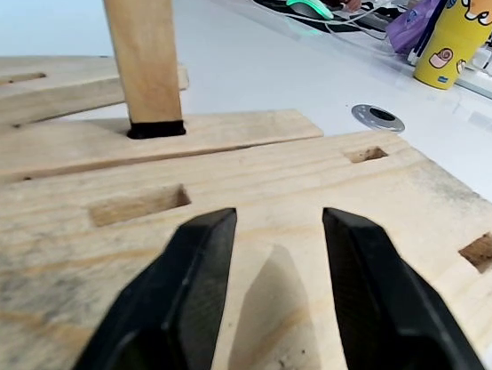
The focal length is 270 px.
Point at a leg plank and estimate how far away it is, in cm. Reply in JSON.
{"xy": [73, 145], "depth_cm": 12.6}
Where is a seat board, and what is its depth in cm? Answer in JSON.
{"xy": [409, 184], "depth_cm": 16.5}
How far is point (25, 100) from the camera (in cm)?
14.3
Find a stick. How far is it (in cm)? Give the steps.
Location: (142, 44)
Opposite edges: (115, 60), (176, 54)
Size in pixels = √((176 − 115)² + (60 − 54)²) = 61 px
Physical size ≈ 2.7 cm
Depth = focal length × physical size ÷ size in pixels = 270 × 2.7 ÷ 61 = 12.0 cm
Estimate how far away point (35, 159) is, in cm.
11.4
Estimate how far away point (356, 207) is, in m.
0.139
